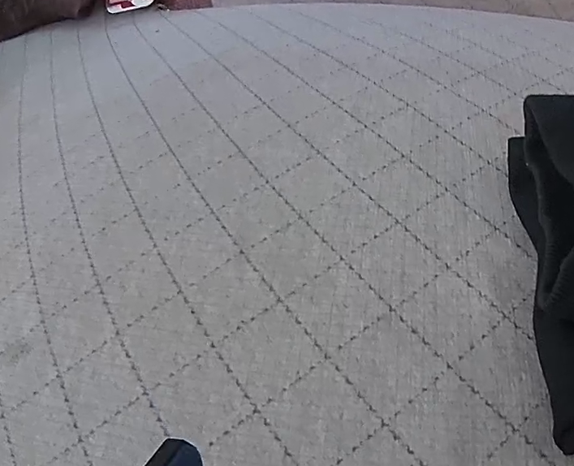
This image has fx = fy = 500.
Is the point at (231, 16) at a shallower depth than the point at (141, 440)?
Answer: no
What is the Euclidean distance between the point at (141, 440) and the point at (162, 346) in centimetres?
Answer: I get 4.2 cm.
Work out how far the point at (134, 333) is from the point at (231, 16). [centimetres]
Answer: Best guess: 37.5 cm.
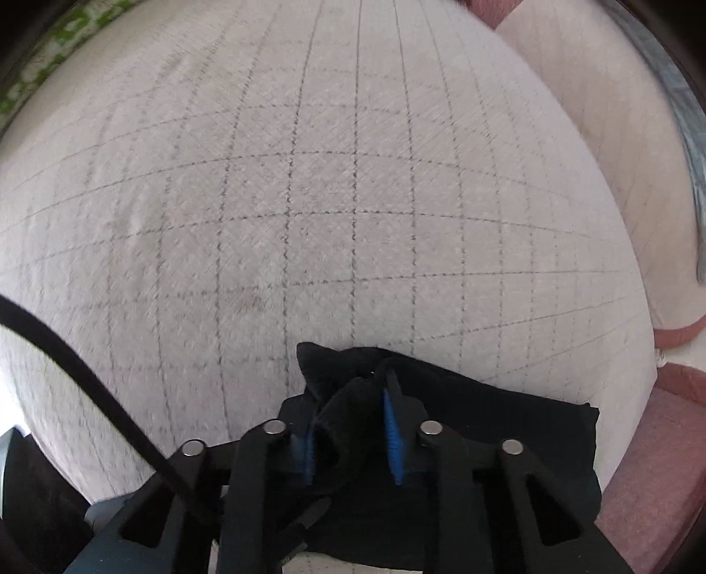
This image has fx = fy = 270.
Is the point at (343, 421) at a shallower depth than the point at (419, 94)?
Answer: yes
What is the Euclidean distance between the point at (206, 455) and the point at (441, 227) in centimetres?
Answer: I get 15.5 cm.
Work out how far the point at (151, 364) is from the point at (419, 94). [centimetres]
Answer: Best guess: 23.1 cm.
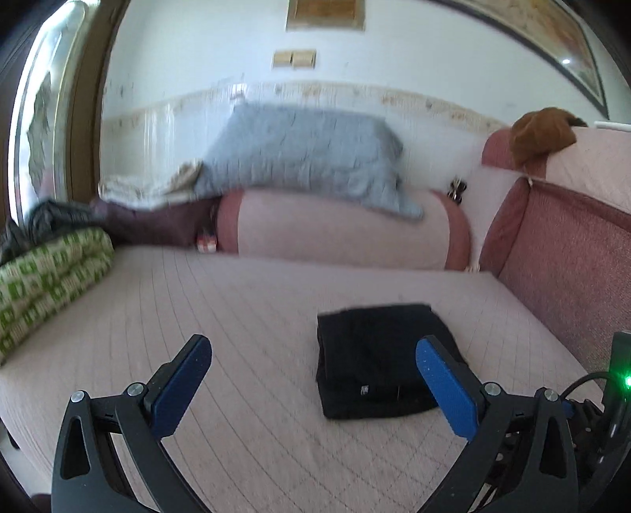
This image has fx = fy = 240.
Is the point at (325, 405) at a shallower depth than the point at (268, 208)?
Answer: yes
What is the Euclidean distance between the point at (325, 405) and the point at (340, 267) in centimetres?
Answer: I get 44.1 cm.
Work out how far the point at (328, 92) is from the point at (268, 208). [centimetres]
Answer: Best guess: 53.6 cm.
